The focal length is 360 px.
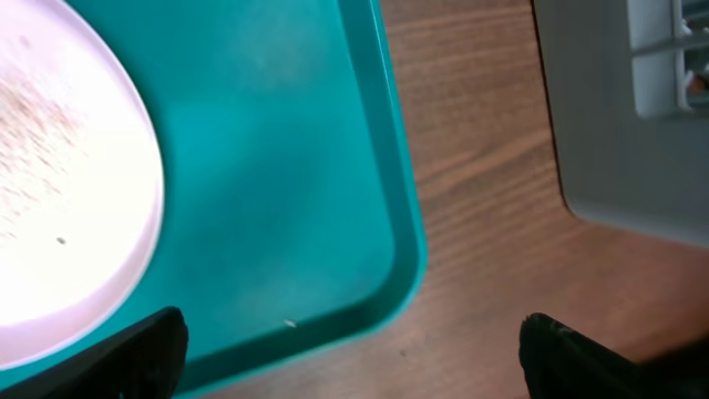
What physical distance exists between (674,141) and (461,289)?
0.448ft

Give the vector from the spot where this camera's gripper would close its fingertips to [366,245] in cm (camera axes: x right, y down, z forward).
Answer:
(0.6, -0.7, 11.7)

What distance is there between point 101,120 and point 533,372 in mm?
196

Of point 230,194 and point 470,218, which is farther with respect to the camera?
point 470,218

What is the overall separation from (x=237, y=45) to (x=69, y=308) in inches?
6.06

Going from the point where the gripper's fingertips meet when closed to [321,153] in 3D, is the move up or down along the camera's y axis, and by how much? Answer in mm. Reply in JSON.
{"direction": "up", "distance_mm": 59}

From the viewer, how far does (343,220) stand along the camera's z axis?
20.6 cm

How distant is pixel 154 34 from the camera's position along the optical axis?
0.550ft

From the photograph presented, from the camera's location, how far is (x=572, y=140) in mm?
217

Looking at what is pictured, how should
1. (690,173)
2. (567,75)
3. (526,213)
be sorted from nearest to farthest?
(690,173)
(567,75)
(526,213)

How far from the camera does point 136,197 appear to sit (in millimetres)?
176

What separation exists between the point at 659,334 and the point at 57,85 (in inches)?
16.70

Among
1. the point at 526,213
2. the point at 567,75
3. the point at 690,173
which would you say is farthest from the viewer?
the point at 526,213

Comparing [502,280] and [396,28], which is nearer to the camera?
[396,28]

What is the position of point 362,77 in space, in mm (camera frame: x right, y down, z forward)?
(3, -65, 189)

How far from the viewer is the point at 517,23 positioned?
0.205 meters

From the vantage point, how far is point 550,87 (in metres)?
0.217

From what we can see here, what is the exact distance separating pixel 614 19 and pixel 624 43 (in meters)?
0.013

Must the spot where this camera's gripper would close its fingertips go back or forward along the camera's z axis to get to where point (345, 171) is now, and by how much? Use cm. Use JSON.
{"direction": "forward", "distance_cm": 10.5}

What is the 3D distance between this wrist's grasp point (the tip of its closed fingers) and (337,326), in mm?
131

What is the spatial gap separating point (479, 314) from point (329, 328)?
0.103 metres

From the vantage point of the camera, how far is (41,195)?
16.3 centimetres

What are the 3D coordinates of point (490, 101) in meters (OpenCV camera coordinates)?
(0.078, -0.059, 0.211)

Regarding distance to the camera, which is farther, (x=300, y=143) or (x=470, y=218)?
(x=470, y=218)

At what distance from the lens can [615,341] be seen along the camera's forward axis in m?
0.276

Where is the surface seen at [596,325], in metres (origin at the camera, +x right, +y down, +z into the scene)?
(0.180, 0.094, 0.268)

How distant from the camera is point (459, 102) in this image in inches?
8.18
